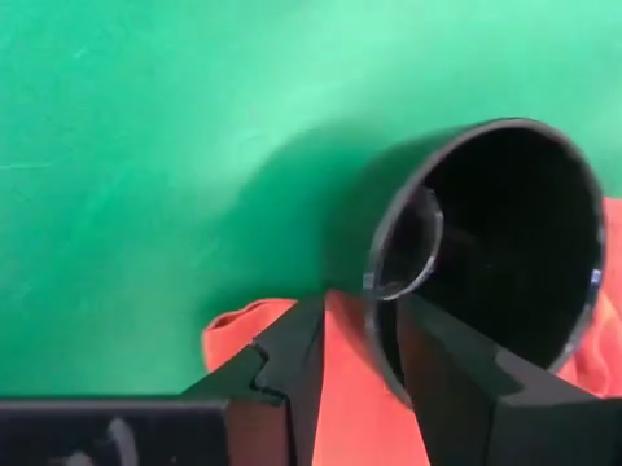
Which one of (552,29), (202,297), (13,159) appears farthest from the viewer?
(552,29)

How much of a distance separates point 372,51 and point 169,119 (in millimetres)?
110

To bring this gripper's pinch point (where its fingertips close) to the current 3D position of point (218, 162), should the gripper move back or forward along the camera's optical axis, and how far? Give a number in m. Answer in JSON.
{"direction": "forward", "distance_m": 0.088}

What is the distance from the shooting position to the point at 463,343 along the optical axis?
74 millimetres

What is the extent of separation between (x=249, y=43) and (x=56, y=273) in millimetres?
133

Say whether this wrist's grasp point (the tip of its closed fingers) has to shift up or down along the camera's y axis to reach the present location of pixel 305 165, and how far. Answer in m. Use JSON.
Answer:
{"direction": "up", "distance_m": 0.054}

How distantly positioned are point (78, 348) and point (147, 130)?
0.329ft

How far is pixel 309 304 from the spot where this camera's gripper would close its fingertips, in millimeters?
20

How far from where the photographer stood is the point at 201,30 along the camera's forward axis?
0.19 metres

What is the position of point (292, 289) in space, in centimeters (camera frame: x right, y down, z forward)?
(-0.9, 2.9, 21.6)

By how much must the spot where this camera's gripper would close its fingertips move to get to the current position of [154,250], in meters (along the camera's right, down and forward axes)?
(-0.084, -0.012, 0.083)

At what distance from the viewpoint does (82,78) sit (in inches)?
6.88

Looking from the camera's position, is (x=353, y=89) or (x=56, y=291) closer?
(x=56, y=291)

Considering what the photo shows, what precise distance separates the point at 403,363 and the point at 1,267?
0.17 metres

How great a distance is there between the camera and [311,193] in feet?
0.71

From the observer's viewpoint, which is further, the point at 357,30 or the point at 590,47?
the point at 590,47

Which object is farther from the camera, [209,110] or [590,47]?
[590,47]

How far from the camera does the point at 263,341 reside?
0.08 m

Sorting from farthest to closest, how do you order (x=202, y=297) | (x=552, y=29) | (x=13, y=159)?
(x=552, y=29) > (x=202, y=297) > (x=13, y=159)

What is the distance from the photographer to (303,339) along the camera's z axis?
0.08 m

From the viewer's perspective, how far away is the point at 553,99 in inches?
10.35

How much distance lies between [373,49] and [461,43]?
0.06 m

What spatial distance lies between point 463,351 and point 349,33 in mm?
188

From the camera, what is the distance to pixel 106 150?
0.18m

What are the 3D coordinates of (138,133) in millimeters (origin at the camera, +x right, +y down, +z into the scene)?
(-75, -43, 184)

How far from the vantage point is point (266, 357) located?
6.9 cm

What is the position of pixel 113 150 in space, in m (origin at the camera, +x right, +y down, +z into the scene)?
(-0.084, -0.035, 0.182)
